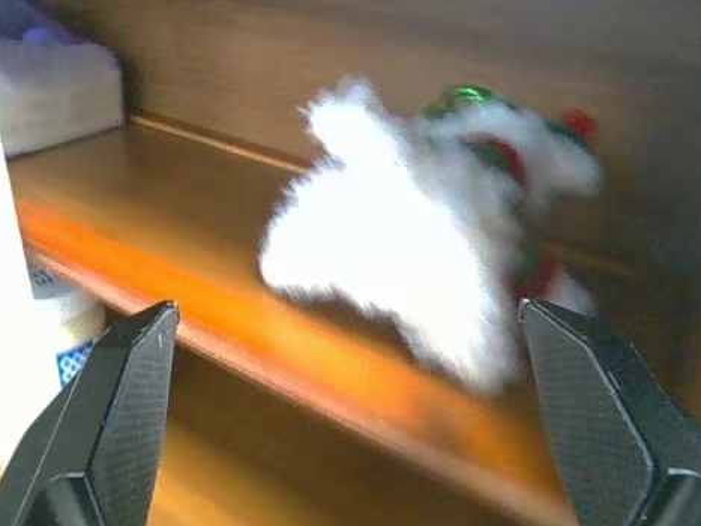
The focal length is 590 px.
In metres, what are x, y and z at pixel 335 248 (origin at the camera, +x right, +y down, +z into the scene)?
(-0.006, -0.005, 0.211)

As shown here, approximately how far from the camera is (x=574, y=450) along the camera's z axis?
3.66 inches

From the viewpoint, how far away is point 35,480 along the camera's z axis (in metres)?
0.064

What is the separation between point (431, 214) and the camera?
188mm

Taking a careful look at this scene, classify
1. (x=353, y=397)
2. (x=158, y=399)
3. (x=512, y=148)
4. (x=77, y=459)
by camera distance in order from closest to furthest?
1. (x=77, y=459)
2. (x=158, y=399)
3. (x=353, y=397)
4. (x=512, y=148)

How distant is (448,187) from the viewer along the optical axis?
19.4 cm

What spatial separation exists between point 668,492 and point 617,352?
22 millimetres

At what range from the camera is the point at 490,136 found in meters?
0.251

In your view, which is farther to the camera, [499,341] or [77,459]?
[499,341]

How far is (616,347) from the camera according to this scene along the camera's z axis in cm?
9.0

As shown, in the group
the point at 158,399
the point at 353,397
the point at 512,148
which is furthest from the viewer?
the point at 512,148

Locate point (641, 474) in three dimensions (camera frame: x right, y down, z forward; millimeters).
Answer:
(36, 26, 74)

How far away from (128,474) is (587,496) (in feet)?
0.214

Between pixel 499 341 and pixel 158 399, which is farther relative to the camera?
pixel 499 341

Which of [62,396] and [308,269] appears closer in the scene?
[62,396]

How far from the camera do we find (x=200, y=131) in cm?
42.6

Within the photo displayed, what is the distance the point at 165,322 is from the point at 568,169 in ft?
0.740

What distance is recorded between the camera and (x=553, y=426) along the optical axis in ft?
0.334

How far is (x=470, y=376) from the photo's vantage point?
18.9cm

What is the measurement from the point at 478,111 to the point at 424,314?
109 mm

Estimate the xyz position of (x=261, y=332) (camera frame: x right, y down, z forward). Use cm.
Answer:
(-3.1, 2.5, 20.8)

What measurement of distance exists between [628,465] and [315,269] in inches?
5.98
